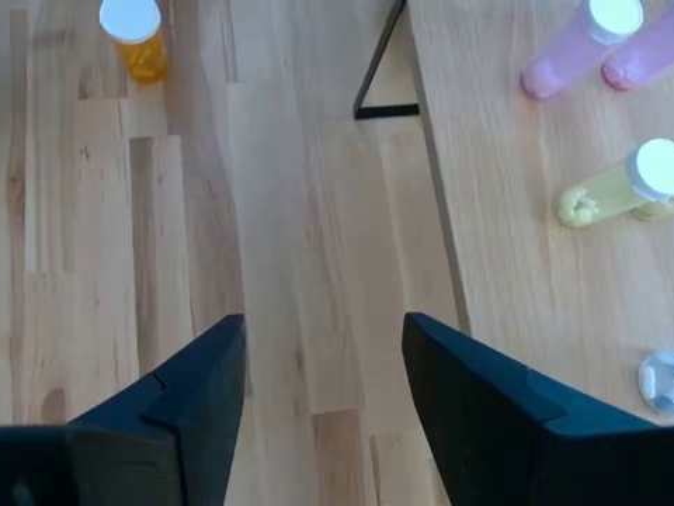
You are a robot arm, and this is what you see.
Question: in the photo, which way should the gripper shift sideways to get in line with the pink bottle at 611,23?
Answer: right

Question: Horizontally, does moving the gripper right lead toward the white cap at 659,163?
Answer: yes

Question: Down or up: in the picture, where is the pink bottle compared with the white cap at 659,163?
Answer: up

